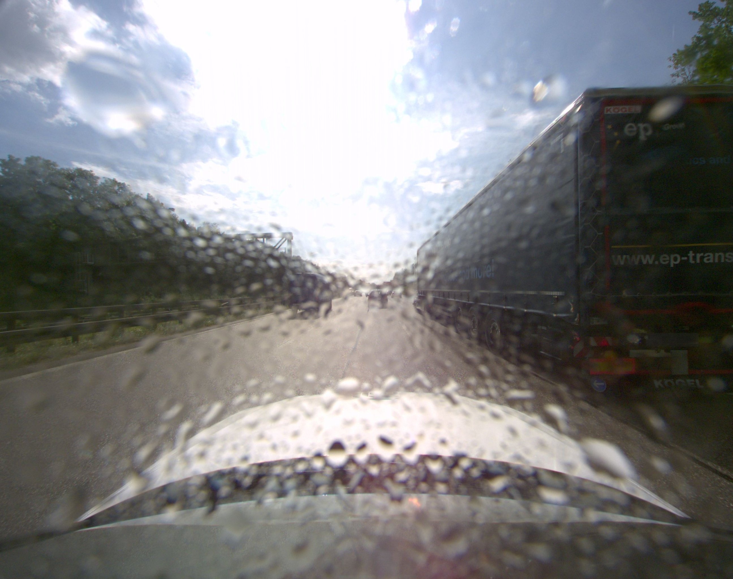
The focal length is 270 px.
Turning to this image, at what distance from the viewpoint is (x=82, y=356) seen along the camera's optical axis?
6805mm

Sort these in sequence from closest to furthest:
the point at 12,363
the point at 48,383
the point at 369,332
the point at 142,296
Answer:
the point at 48,383
the point at 12,363
the point at 369,332
the point at 142,296

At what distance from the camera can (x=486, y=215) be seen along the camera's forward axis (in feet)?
21.6

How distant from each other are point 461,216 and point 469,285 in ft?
7.33

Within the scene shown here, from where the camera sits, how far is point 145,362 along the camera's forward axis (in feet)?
20.0

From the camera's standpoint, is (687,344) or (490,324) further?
(490,324)

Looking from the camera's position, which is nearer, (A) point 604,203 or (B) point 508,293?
(A) point 604,203

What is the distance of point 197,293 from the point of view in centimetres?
5397

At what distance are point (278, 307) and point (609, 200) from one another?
2094cm

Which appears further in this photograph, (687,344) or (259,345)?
(259,345)

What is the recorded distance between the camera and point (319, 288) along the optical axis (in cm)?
1744

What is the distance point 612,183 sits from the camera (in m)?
3.08

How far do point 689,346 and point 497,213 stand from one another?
3.69 m

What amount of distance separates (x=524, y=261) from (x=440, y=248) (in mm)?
6437

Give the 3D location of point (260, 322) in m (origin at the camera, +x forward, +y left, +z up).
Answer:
(13.38, 5.41, -1.68)

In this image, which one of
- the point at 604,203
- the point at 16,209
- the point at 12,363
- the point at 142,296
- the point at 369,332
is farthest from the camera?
the point at 142,296

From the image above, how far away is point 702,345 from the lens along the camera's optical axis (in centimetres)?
324

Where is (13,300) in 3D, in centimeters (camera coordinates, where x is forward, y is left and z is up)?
(2543, 3316, -120)

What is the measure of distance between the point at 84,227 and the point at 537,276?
144ft

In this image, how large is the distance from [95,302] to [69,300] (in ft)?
8.61

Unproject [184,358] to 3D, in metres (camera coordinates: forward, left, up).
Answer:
(6.40, 4.36, -1.63)

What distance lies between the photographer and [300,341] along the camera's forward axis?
845cm

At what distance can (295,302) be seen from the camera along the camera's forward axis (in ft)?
53.4
